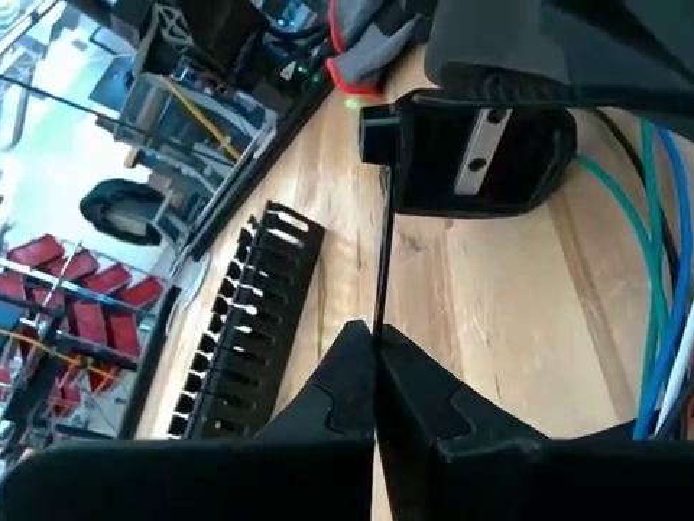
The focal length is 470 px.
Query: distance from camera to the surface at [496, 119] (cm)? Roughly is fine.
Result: 16 cm.
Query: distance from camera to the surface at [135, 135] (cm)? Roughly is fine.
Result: 255 cm.
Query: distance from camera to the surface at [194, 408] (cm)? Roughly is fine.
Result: 28 cm.
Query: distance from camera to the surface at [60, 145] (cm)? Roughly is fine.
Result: 301 cm.
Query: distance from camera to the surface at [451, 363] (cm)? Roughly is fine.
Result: 18 cm.
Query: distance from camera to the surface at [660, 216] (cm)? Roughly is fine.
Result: 14 cm.
